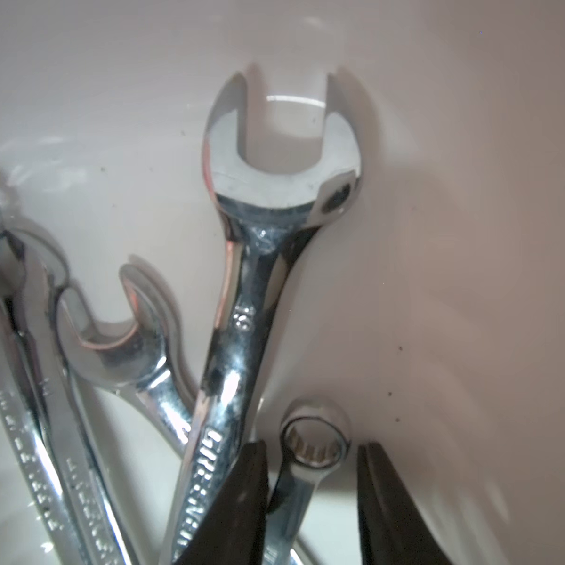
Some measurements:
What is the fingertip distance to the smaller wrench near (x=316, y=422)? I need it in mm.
11 millimeters
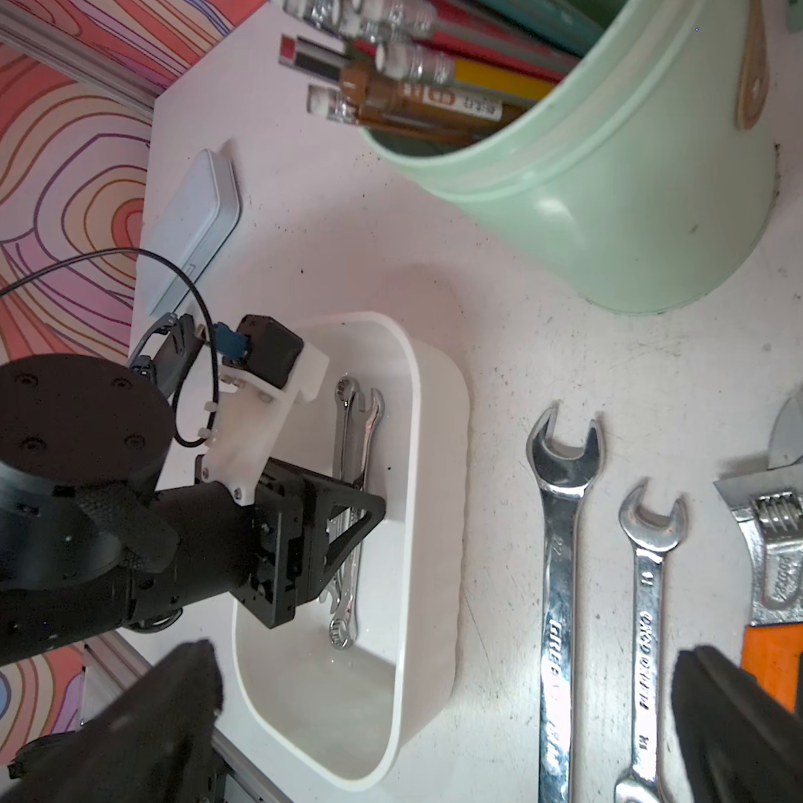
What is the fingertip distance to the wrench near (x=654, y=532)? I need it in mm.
164 millimeters
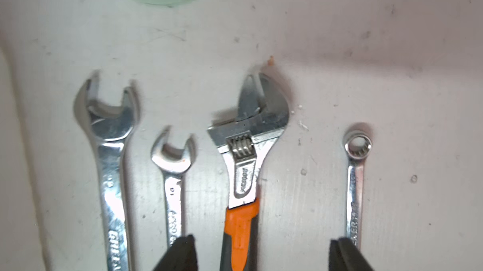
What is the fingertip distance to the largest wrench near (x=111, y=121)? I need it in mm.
150 millimeters
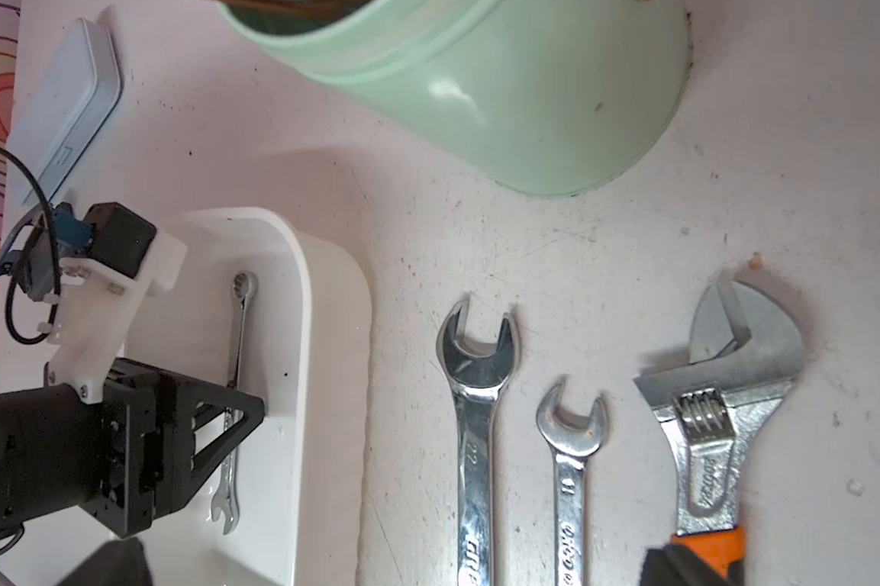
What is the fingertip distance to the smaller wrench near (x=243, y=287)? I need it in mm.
295 millimeters
